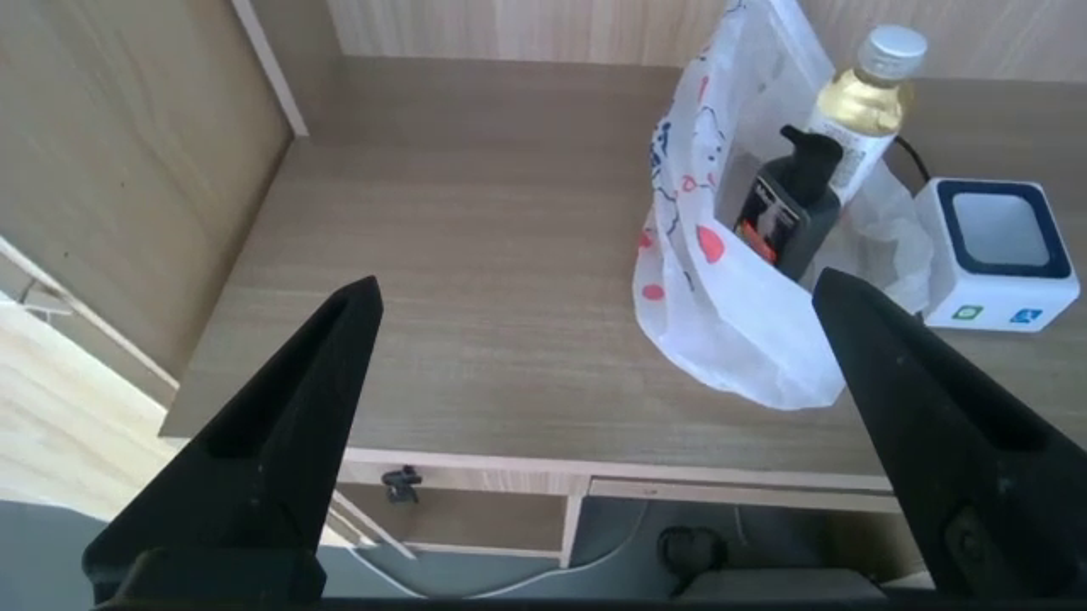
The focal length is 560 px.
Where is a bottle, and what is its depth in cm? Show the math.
Pixel: (867, 99)
Edge pixels: (830, 83), (897, 130)
Span in the image = sqrt((897 - 830)**2 + (130 - 83)**2) = 82 px
Physical span ~ 5.8 cm
Distance from the camera = focal length * physical span / span in the image = 560 * 5.8 / 82 = 39.6 cm
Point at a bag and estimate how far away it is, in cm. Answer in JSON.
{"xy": [726, 314], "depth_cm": 39.3}
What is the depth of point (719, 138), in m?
0.404
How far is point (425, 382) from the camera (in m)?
0.422
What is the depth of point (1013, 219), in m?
0.441
